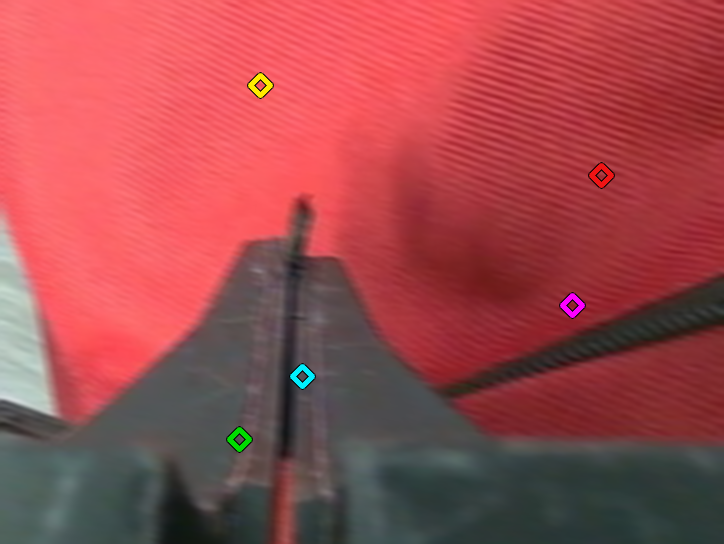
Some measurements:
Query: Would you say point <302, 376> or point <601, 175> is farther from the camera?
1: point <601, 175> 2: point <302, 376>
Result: 1
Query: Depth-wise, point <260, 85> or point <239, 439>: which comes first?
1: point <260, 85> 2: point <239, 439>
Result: 2
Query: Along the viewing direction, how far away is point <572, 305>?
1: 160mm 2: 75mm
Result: 1
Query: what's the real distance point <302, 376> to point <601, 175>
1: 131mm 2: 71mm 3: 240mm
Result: 2
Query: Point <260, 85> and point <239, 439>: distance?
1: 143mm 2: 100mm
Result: 2
